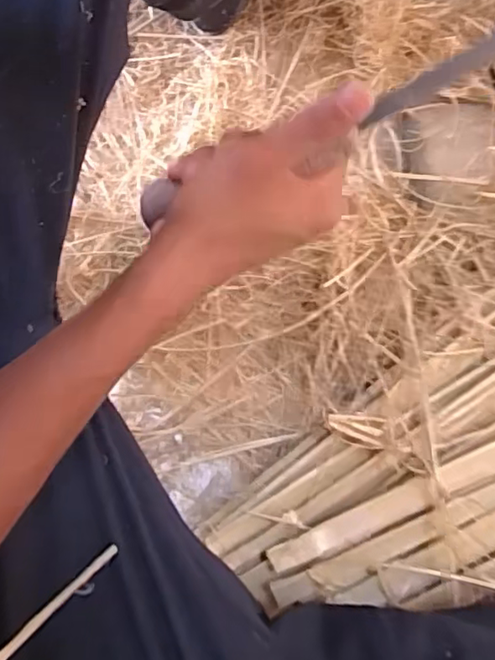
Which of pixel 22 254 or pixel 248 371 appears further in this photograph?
pixel 248 371

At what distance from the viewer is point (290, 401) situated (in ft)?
2.473

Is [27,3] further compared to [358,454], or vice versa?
[358,454]

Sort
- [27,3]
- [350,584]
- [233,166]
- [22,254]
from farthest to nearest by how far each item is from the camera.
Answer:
[350,584] > [22,254] > [27,3] > [233,166]

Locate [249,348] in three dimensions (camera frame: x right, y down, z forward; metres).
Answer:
(-0.002, 0.015, 0.744)

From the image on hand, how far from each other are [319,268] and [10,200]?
423 mm

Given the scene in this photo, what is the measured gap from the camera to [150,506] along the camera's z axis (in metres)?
0.424

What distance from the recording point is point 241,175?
0.850ft

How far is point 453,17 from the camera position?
0.705m

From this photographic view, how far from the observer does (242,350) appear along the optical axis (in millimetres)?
750

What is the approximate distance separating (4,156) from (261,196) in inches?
8.03

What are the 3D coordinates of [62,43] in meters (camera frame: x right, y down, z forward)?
(-0.122, -0.189, 0.334)

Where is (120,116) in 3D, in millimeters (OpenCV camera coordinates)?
(-179, -300, 746)

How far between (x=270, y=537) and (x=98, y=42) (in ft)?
1.747

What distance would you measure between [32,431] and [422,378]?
48.3 cm

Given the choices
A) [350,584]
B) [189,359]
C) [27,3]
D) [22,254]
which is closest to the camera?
[27,3]

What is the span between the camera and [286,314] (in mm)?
724

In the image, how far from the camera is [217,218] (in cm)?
26.2

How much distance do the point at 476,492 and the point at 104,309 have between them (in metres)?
0.512

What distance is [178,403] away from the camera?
74.6cm

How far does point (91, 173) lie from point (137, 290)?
1.727 ft

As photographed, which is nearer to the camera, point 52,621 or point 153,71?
point 52,621

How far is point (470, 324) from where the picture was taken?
0.686 meters
